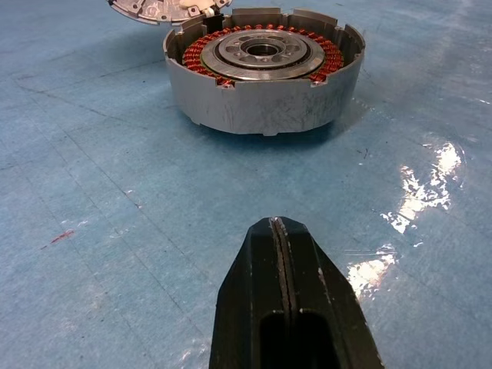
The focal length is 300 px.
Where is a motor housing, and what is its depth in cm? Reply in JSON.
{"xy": [263, 72], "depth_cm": 13.5}
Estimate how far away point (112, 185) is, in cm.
12.5
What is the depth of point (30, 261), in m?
0.102
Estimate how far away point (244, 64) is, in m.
0.138
